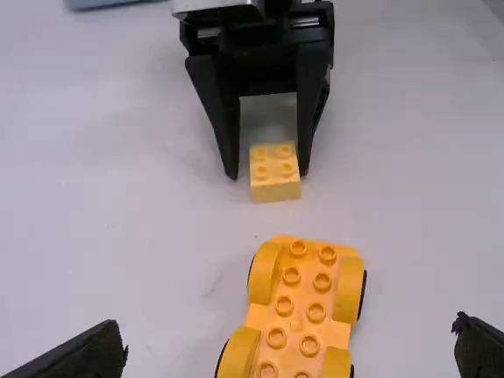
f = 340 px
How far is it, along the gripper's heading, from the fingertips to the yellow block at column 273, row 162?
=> 5.9 in
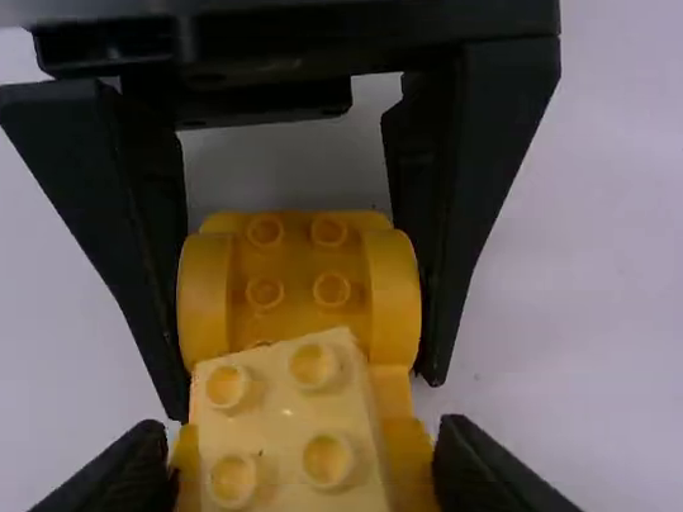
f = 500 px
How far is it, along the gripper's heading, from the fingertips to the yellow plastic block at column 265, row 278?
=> 0.9 in
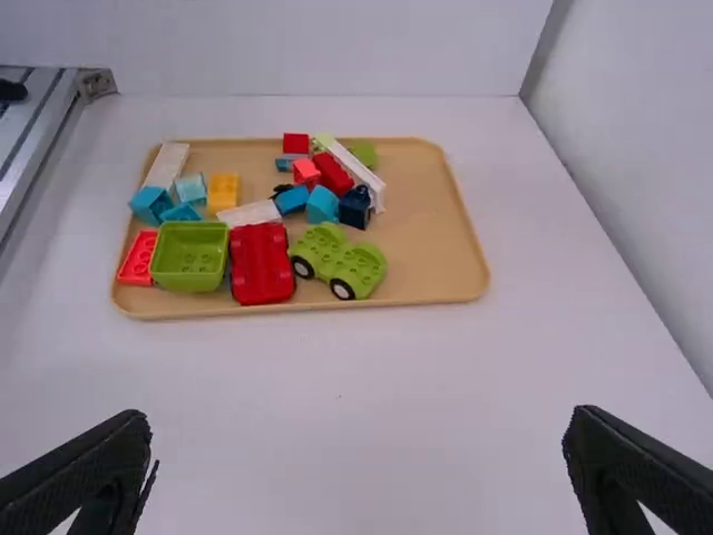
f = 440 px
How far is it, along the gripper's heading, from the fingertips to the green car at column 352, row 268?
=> 12.8 in
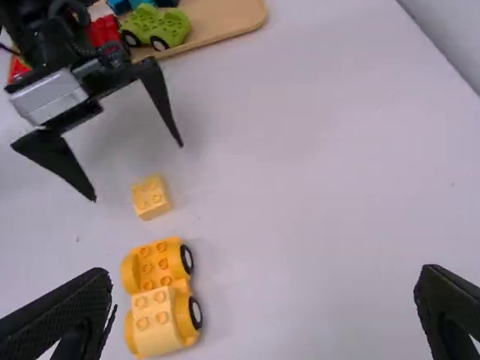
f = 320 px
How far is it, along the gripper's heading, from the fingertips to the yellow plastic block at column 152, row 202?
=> 8.2 in
